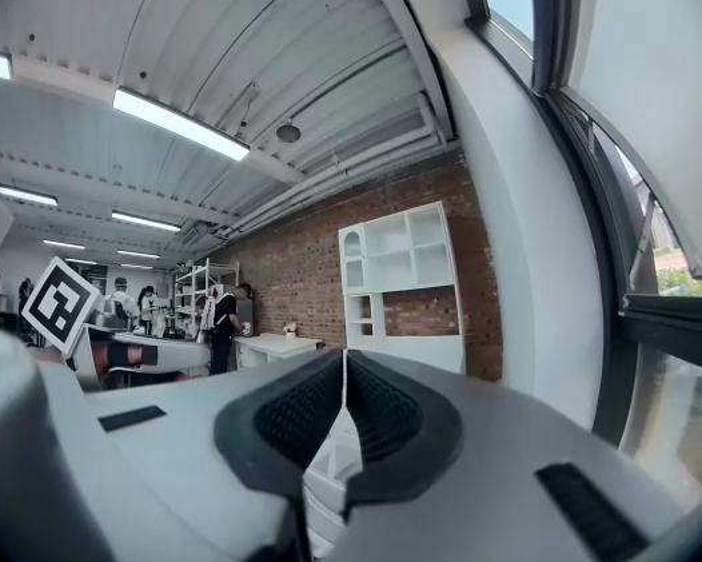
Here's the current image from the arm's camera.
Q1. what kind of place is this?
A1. an indoor workshop or lab space

Q2. Find which of the point at (250, 160) and the point at (322, 262) lies farther from the camera.
A2. The point at (322, 262)

Q3. Depth order question: does the point at (216, 294) come after the hutch @ (399, 270) going away from the camera? Write 1 for yes and 0 for no.
A3. 1

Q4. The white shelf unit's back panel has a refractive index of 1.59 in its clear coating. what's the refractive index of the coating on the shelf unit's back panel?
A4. The coating's refractive index is 1.59.

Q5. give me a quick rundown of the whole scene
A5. The gripper fills the bottom of the frame, with a black and white square marker on the left. Behind it there's a brick wall with a white shelf unit, and people standing around work areas further back. Long strip lights hang from a pale ribbed ceiling, and there's a window on the right.

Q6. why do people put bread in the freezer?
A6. Freezing slows mold and staling, so the bread keeps for longer.

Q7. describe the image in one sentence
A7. A wide-angle view past a gripper's dark fingers shows a workshop with a brick wall, a white shelf unit, and several people working in the background.

